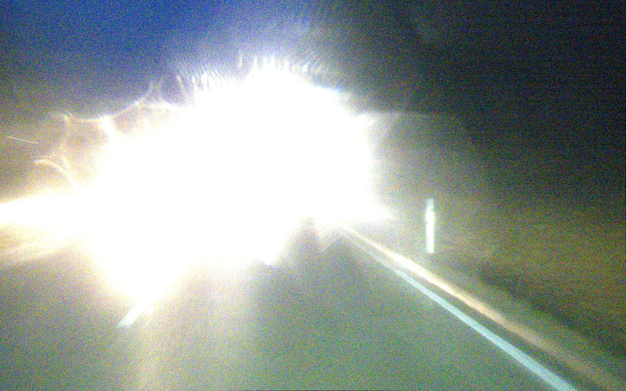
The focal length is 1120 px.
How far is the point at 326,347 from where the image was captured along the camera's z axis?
9.88 meters

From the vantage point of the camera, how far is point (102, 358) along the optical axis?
9.12 metres

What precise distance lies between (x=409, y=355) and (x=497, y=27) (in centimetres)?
2381

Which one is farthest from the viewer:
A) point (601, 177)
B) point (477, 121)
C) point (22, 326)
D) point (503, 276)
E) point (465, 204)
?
point (477, 121)

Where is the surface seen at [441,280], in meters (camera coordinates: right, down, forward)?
(1.88, 1.26, 16.06)

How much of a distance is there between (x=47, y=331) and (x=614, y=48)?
13.3 metres

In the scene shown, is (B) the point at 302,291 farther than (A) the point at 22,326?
Yes

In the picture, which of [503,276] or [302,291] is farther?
[503,276]

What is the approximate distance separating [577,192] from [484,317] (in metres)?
8.51

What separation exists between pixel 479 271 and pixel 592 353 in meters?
7.73

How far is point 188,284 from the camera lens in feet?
50.0

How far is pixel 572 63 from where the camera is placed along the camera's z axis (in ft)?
80.4

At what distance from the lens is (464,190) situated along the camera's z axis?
30.0m

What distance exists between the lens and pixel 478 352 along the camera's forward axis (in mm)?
9829

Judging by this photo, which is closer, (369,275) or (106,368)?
(106,368)

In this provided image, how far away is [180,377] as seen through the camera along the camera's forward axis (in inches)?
326

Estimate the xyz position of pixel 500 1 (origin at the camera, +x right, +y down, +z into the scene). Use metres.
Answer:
(5.44, -5.40, 31.99)

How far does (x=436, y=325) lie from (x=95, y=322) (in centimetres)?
345

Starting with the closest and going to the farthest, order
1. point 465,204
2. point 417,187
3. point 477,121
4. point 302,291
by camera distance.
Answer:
1. point 302,291
2. point 465,204
3. point 477,121
4. point 417,187

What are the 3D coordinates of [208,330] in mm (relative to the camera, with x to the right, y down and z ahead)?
(-992, 1339, 10808)

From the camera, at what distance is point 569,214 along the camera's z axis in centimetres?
1868

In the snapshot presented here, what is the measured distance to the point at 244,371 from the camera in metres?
8.61

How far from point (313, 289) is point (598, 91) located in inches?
322
